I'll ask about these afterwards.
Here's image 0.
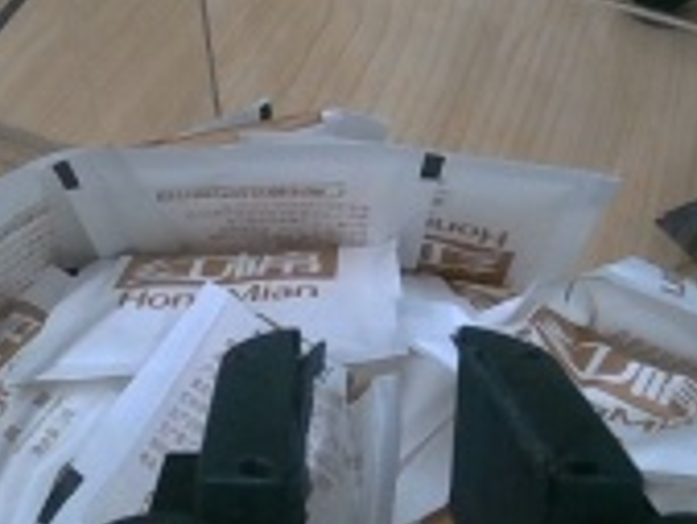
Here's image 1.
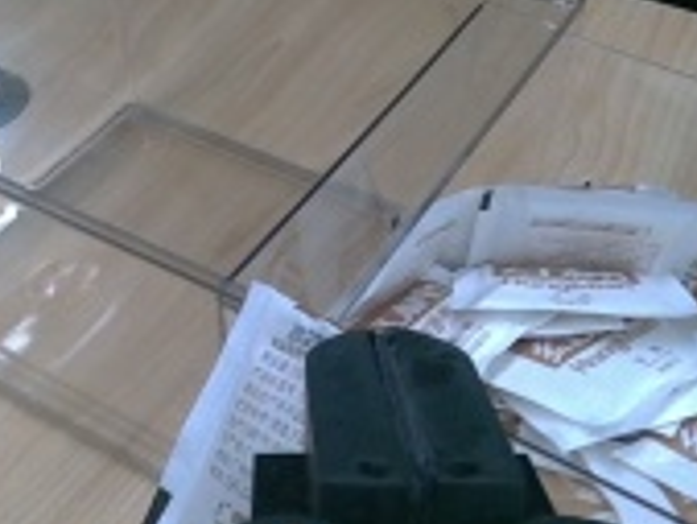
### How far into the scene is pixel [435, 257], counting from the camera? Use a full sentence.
Relative to the camera, pixel [435, 257] sits at a depth of 0.29 meters.

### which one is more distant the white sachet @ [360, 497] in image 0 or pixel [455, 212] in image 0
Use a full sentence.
Between the white sachet @ [360, 497] in image 0 and pixel [455, 212] in image 0, the greater distance from the camera belongs to pixel [455, 212] in image 0.

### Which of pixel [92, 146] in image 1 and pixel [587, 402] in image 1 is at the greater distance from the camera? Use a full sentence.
Between pixel [587, 402] in image 1 and pixel [92, 146] in image 1, the one that lies farther from the camera is pixel [92, 146] in image 1.

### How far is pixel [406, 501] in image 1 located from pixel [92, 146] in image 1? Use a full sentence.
From pixel [406, 501] in image 1 to pixel [92, 146] in image 1 it is 0.34 meters.

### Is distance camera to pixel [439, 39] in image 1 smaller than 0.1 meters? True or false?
false

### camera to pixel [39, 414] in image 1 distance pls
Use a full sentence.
The distance from the camera to pixel [39, 414] in image 1 is 0.29 meters.

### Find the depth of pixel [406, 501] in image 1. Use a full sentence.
Along the camera's viewing axis, pixel [406, 501] in image 1 is 0.08 meters out.

